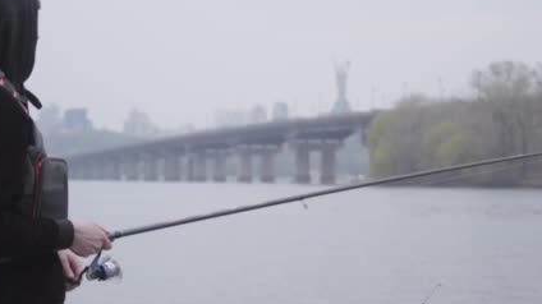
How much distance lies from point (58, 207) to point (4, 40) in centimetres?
54

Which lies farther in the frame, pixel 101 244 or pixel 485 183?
pixel 485 183

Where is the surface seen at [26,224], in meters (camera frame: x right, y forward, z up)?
(-0.71, 2.72, -0.21)

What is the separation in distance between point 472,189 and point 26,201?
5739 centimetres

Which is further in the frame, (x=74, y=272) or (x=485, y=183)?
(x=485, y=183)

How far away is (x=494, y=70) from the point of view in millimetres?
52673

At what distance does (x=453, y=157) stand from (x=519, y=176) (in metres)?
4.54

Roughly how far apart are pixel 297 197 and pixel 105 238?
5.31 feet

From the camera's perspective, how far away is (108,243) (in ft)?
9.85

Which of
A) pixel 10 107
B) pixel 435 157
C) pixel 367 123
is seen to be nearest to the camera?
pixel 10 107

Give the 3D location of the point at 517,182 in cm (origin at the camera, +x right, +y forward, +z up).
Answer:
(1381, 5415, -170)

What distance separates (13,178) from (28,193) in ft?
0.37

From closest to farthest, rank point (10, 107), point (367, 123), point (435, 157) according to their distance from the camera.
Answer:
point (10, 107), point (435, 157), point (367, 123)

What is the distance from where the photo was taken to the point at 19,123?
2.69 meters

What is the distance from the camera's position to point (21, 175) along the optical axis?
2.70m

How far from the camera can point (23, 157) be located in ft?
8.89

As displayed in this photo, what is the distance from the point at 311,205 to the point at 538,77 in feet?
54.0

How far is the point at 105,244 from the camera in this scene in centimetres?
299

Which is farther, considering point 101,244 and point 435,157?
point 435,157

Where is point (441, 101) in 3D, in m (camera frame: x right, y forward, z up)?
(11.55, 65.23, 3.41)

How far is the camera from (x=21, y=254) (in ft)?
8.97

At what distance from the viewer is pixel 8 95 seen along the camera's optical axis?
2702mm

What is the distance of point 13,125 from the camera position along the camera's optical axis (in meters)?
2.67
